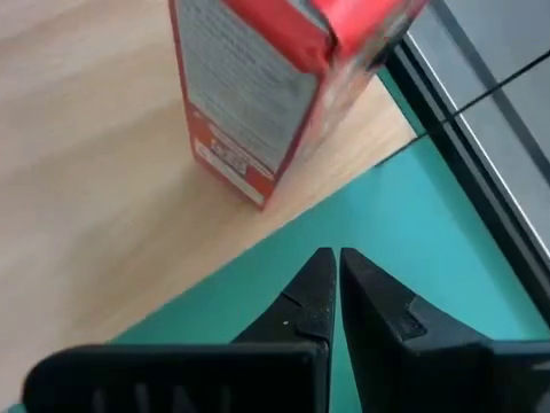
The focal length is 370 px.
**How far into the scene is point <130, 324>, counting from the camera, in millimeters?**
167 millimeters, roughly.

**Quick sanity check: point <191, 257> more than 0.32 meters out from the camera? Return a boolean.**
false

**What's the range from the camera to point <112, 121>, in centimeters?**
Estimated at 18.1 centimeters.

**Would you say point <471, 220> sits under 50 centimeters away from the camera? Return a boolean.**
true

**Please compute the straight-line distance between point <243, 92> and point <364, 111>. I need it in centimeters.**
My estimate is 13.5 centimeters.

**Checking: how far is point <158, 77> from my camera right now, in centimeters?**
Its depth is about 19.0 centimeters.

